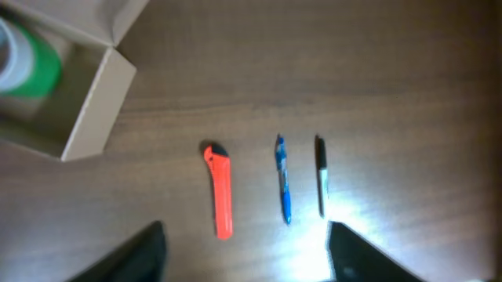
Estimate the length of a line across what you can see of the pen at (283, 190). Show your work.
Actual size ≈ 14.3 cm
Edges: (279, 135), (286, 222)
Apparent size = sqrt((286 - 279)^2 + (222 - 135)^2) = 87 px
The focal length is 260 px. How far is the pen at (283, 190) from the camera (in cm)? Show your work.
Distance = focal length * actual size / apparent size = 260 * 14.3 / 87 = 42.7 cm
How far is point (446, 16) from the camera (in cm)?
44.9
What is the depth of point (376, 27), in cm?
42.9
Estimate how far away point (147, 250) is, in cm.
7.7
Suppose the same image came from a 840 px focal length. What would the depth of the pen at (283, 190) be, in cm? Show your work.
Distance = focal length * actual size / apparent size = 840 * 14.3 / 87 = 138.1 cm
